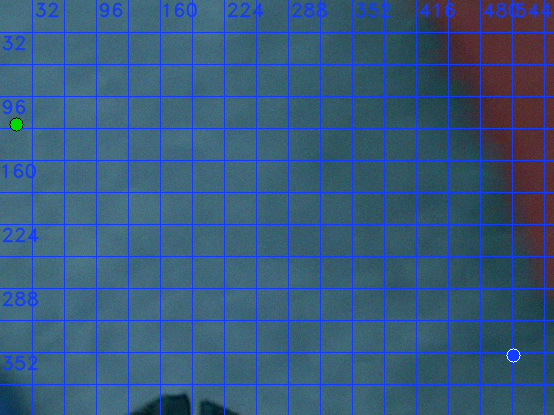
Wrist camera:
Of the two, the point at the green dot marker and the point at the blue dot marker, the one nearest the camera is the point at the blue dot marker.
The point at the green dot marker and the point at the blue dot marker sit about 19.4 cm from each other.
